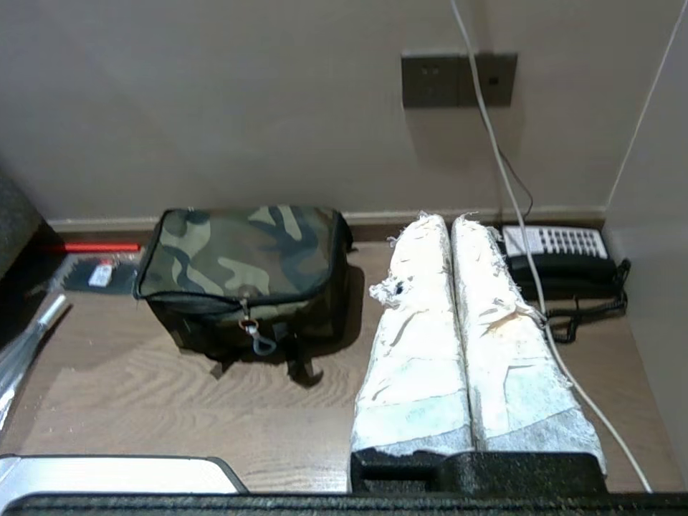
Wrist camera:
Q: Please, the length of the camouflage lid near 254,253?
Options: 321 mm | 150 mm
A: 321 mm
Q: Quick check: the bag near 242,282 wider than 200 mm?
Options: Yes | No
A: Yes
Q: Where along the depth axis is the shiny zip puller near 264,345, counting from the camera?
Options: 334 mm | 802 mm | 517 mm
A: 802 mm
